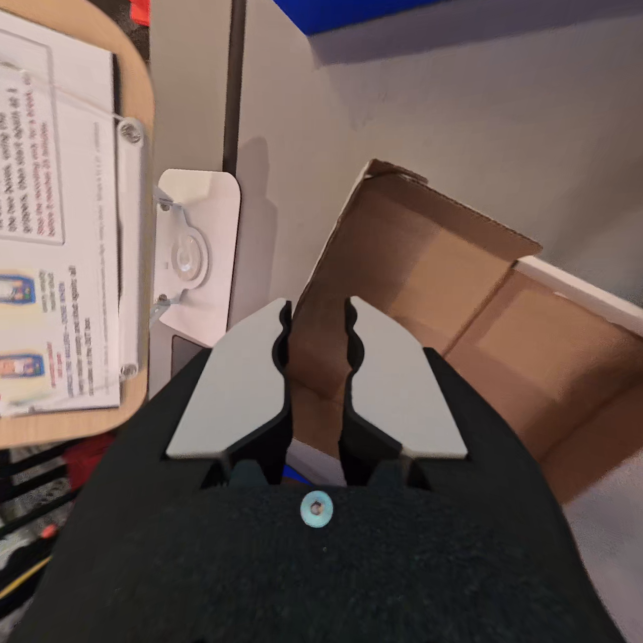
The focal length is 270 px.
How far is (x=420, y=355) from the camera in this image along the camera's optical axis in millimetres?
90

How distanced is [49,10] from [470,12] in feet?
0.933

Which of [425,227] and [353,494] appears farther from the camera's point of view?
[425,227]

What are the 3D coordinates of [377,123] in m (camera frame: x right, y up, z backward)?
(0.049, 0.174, -0.236)

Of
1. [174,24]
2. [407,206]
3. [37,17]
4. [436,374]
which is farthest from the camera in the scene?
[174,24]

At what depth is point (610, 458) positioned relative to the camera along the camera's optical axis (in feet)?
0.507

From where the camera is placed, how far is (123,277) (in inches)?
8.69

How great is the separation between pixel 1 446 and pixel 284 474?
264 mm

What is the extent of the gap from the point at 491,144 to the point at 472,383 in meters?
0.180

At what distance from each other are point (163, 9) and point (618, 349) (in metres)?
0.596

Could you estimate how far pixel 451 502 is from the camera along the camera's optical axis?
0.165 feet

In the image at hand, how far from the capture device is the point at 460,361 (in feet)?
0.694

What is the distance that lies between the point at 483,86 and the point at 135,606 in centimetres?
30.0

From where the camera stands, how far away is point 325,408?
188 mm

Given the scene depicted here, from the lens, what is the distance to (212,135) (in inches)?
13.09

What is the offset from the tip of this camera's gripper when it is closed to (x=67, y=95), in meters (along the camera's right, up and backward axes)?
(-0.174, 0.146, -0.043)

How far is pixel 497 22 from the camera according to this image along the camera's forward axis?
0.188 metres

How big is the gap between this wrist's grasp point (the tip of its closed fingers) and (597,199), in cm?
19.6

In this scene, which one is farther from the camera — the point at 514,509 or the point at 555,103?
the point at 555,103

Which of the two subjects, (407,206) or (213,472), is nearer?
(213,472)

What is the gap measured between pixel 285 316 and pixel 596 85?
0.797ft

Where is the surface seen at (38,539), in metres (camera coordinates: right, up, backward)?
(-0.999, -0.769, -0.951)

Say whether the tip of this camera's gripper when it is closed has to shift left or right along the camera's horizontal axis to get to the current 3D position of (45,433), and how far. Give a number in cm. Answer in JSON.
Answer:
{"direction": "left", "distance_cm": 24.5}

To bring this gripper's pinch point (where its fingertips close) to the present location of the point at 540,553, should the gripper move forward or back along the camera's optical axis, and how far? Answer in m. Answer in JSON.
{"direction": "back", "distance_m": 0.096}

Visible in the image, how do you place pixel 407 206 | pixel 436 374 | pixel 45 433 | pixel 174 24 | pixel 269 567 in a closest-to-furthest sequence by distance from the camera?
pixel 269 567
pixel 436 374
pixel 407 206
pixel 45 433
pixel 174 24

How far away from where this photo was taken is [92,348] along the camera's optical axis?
0.770 feet

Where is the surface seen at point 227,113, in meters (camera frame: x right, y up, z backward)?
(-0.110, 0.244, -0.317)
